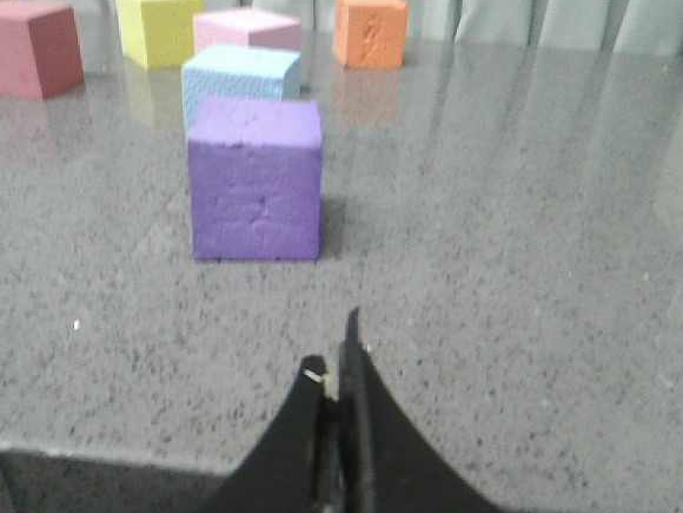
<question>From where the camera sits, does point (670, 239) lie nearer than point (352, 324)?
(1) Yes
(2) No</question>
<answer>2</answer>
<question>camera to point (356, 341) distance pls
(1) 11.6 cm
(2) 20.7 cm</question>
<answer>1</answer>
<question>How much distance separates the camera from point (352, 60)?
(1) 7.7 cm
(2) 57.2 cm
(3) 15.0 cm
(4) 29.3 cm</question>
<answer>2</answer>
